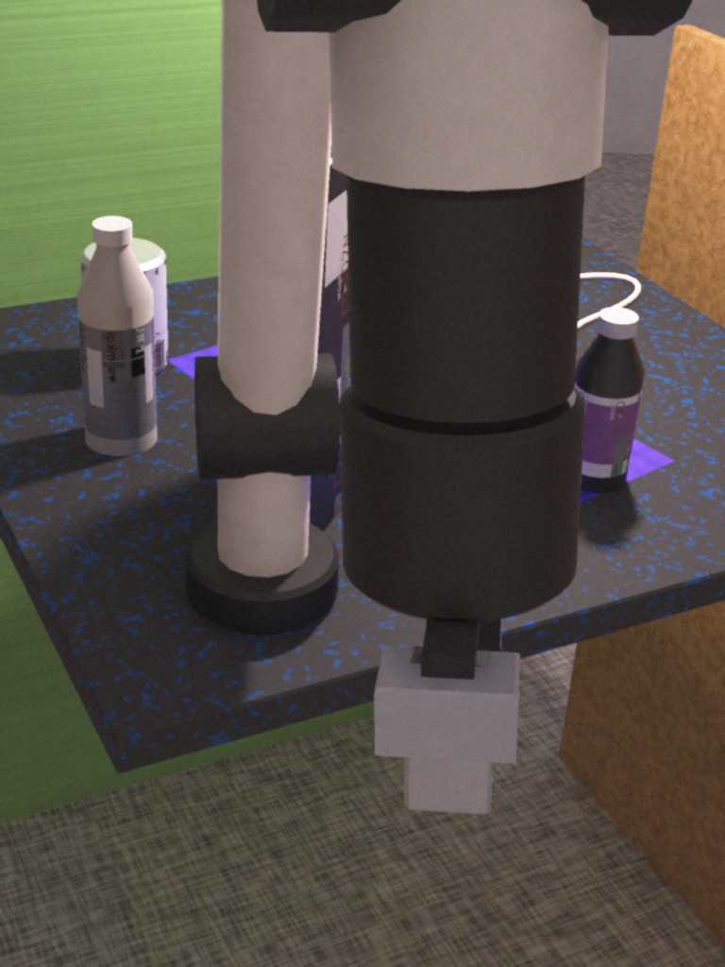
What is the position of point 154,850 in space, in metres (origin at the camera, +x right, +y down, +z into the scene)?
(-0.286, 0.504, 1.985)

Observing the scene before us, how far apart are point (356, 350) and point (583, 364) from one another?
802 mm

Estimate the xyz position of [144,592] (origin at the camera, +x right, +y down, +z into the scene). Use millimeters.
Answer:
(-154, 77, 1023)

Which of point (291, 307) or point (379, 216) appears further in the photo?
point (291, 307)

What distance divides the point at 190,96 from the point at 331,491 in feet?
2.287

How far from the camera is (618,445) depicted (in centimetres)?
114.7

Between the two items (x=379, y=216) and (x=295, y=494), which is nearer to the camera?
(x=379, y=216)

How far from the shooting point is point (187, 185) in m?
1.664

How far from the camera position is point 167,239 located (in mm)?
1686

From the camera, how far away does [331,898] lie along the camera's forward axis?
1927mm

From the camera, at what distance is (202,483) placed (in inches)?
45.36

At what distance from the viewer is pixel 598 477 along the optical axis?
1.160m

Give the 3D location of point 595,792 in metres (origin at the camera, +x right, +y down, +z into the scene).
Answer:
(0.340, 0.452, 2.111)

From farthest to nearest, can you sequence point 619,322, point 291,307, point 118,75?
point 118,75 → point 619,322 → point 291,307

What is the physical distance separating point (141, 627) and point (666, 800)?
3.789 feet

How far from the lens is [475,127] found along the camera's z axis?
305 mm

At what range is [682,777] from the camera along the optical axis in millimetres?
1898

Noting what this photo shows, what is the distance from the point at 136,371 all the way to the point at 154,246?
6.94 inches

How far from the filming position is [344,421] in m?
0.357

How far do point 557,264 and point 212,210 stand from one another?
1.408 meters

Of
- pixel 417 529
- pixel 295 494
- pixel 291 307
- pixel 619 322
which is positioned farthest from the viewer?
pixel 619 322

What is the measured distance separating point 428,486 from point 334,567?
0.667 meters
